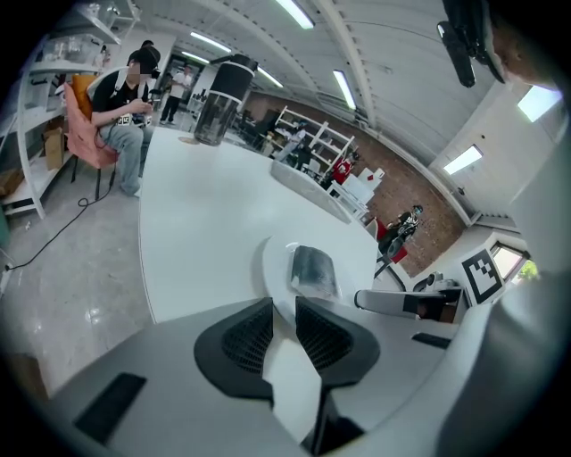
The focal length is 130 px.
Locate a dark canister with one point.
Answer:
(219, 97)

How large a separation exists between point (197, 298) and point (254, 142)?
4.767 m

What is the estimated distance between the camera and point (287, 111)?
157.41 inches

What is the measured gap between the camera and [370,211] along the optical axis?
3487 mm

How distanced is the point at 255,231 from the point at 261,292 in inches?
3.22

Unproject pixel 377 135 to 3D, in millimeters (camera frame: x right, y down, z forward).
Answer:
(2518, -2573, 2777)

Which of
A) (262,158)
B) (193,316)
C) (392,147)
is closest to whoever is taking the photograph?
(193,316)

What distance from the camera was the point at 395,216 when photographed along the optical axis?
311.0 centimetres

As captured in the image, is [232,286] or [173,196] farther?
[173,196]

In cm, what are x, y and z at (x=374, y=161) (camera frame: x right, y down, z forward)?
(256.3, -198.2, 320.8)

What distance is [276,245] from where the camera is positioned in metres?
0.172

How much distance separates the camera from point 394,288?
261.1 cm

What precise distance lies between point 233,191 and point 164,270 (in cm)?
16.4

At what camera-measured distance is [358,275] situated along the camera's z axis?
25.4cm

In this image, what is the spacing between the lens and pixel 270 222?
0.210 metres

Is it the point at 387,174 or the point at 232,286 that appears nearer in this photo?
the point at 232,286

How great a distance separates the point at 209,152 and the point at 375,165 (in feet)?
14.286

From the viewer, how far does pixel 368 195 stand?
6.113 feet
